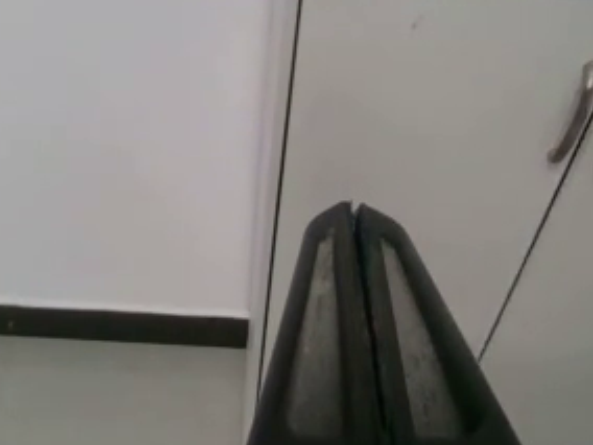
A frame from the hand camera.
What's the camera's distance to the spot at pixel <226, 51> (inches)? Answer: 26.4 in.
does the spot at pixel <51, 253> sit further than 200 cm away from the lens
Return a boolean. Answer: False
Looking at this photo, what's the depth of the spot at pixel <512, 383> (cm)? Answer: 66.3 cm.
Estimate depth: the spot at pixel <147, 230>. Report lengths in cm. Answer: 81.4 cm.
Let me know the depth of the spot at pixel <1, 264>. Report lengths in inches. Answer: 33.2 in.
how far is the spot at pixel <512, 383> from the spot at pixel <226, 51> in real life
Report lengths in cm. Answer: 42.8 cm.
